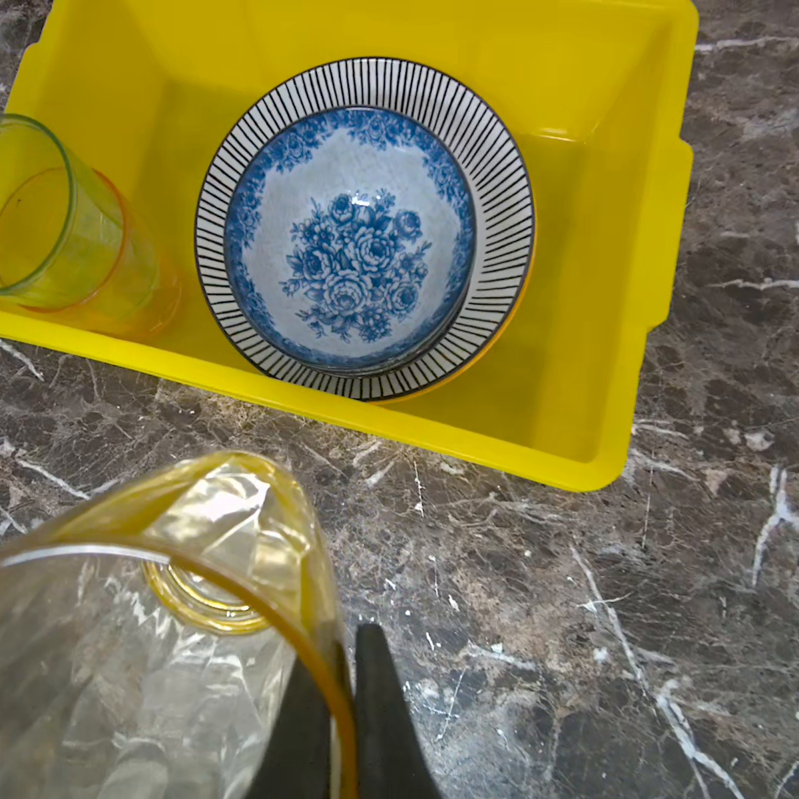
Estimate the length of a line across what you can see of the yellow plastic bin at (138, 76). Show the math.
Real size ≈ 37.7 cm
Edges: (16, 79), (676, 258)
Apparent size = sqrt((676 - 16)^2 + (258 - 79)^2) = 684 px
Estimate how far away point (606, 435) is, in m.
0.202
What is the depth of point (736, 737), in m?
0.262
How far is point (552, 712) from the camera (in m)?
0.276
